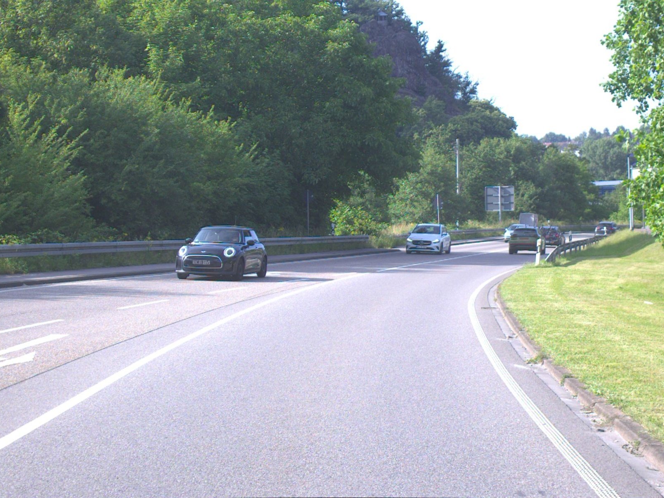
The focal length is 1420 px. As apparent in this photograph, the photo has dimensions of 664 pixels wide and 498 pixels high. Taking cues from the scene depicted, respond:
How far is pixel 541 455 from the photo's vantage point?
947 centimetres

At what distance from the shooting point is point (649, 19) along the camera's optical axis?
30.6 m

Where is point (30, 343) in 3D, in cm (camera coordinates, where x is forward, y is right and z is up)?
(1736, -368, -114)

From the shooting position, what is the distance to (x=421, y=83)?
6917 cm

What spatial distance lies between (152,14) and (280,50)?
13.1 metres

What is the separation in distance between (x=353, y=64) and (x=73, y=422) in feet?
203

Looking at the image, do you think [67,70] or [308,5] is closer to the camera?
[67,70]

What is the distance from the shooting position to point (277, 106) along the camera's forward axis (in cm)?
6706

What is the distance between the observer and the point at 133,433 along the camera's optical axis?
1013 centimetres

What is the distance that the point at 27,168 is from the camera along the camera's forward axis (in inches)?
1555

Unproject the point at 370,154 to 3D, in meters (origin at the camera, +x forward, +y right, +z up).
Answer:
(73.37, 2.00, 4.84)

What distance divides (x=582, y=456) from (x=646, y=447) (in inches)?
17.7

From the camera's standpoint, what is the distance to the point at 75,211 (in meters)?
39.6

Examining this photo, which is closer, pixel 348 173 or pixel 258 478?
pixel 258 478

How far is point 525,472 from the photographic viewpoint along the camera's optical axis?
29.0ft

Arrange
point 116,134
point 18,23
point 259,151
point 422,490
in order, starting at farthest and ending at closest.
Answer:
point 18,23 > point 259,151 > point 116,134 > point 422,490

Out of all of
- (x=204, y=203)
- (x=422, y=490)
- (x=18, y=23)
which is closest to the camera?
(x=422, y=490)

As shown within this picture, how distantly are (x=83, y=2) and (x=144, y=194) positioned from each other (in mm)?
17164

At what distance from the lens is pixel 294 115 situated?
64.1m

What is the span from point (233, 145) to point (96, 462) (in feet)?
149

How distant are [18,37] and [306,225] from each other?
51.4ft

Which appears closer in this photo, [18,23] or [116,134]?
[116,134]

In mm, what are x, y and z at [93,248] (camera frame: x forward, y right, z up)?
(39473, -6616, 16)
